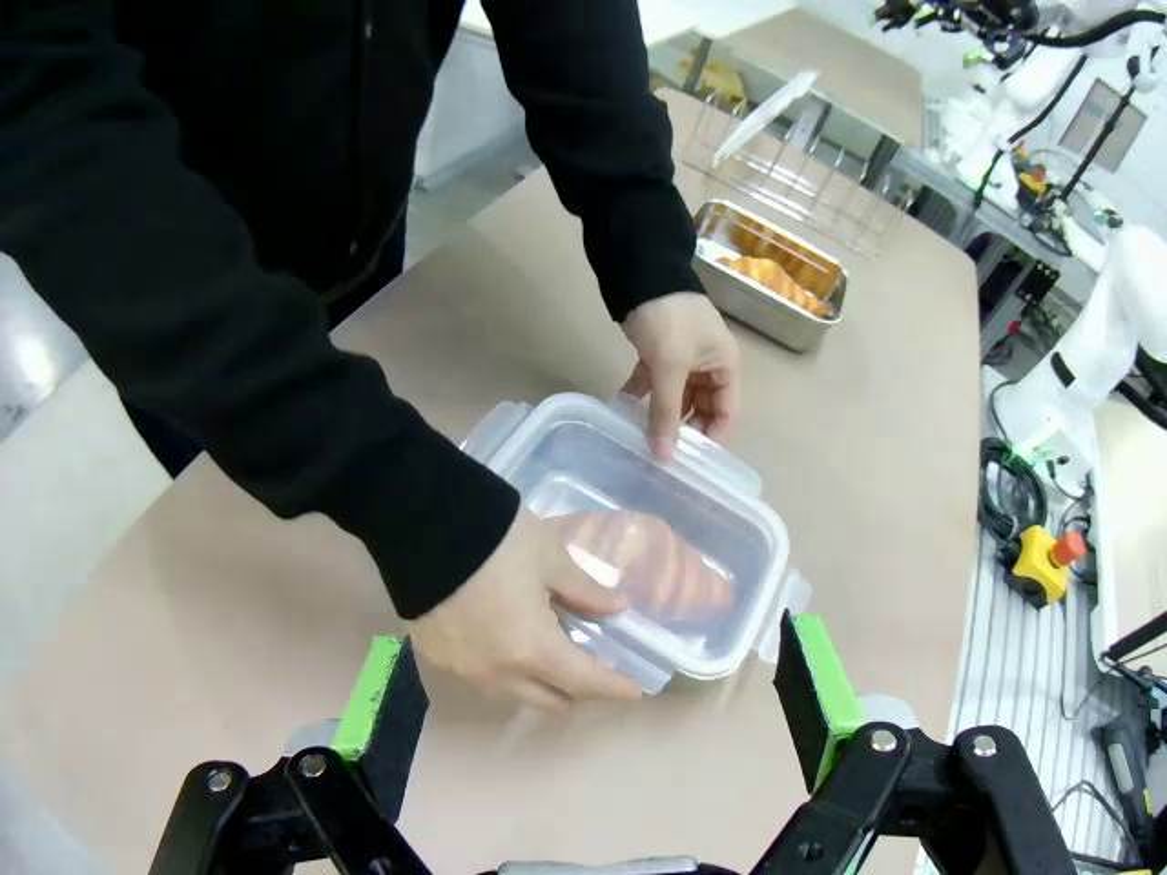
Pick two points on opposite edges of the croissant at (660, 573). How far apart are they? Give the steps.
Physical size: about 11.4 cm
Opposite edges: (585, 513), (715, 618)
Apparent size = sqrt((715 - 585)^2 + (618 - 513)^2) = 167 px
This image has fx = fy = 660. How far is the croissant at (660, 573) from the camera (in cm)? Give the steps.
Depth = focal length * physical size / apparent size = 660 * 11.4 / 167 = 45.1 cm
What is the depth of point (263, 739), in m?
0.335
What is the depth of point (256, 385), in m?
0.264
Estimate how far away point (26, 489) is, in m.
1.196
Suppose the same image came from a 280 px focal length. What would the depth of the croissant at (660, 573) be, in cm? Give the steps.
Depth = focal length * physical size / apparent size = 280 * 11.4 / 167 = 19.1 cm
